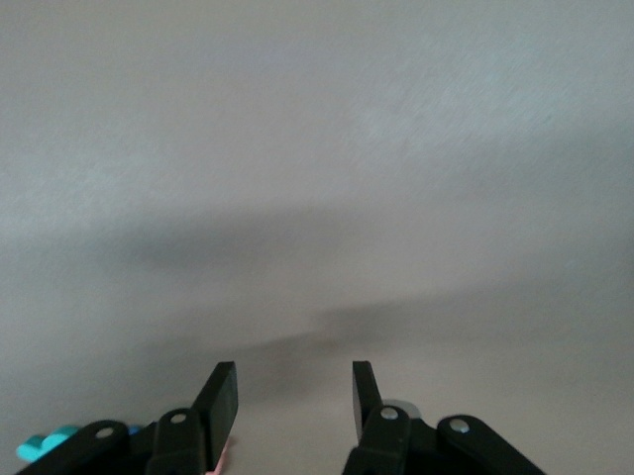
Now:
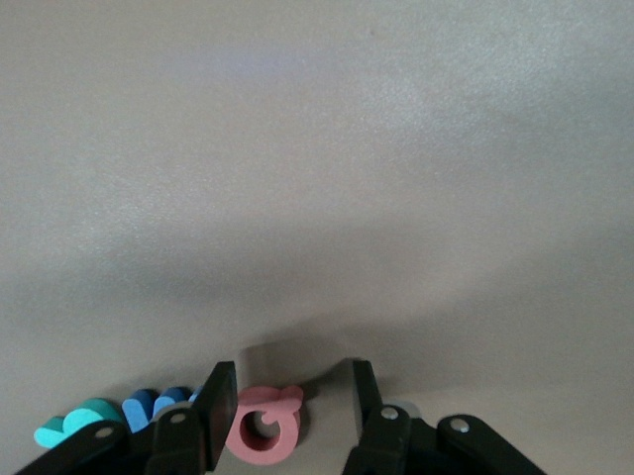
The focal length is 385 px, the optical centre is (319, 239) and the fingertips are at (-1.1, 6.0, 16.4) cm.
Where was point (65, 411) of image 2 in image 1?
[45, 432]
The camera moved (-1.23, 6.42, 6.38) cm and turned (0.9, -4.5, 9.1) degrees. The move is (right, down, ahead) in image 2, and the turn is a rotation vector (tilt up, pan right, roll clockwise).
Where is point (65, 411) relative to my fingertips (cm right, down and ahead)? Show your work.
In image 1: (45, 432)
Lens distortion: small
Corrected for the turn = (45, 432) rotated by (-0.9, 4.5, -9.1) degrees = (118, 467)
Parallax in y = 467 - 411 = 56 px
Pixels from centre = 467 - 239 = 228 px
Depth = (focal length * move down - pixels from centre * move ahead) / parallax = (385 * 6.42 - 228 * 6.38) / 56 = (2471.7 - 1454.64) / 56 = 1017.06 / 56 = 18.2 cm
Right of the camera ≈ -12.2 cm
Down from the camera ≈ 8.3 cm
From the fingertips = (right, down, depth) - fingertips = (-12.2, 8.3, 18.2) - (-1.1, 6.0, 16.4) = (-11.1, 2.3, 1.8) cm
Between the fingers? no
